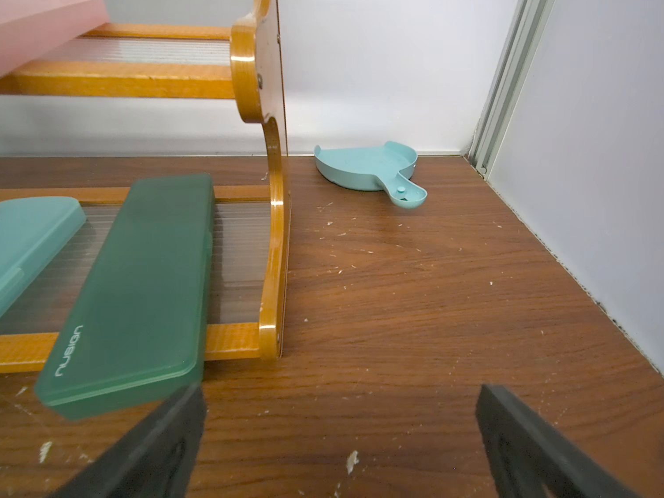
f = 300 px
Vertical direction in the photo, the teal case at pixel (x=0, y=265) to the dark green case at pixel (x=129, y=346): down.
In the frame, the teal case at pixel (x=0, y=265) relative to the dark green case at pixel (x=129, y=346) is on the left.
